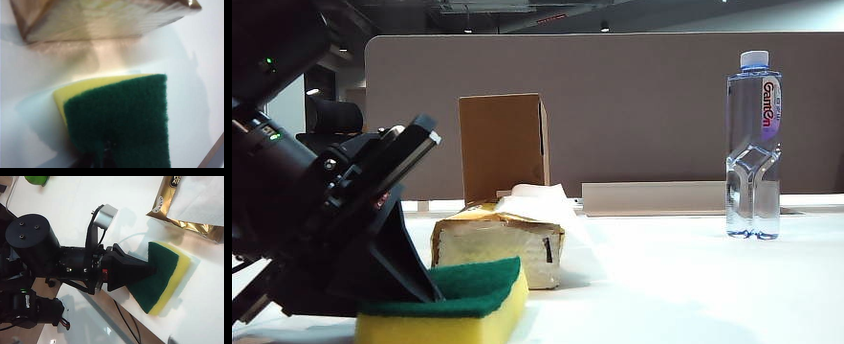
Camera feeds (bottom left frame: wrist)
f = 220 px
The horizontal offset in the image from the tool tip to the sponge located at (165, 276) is 8 cm to the right.
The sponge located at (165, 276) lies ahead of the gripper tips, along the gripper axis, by 20 cm.
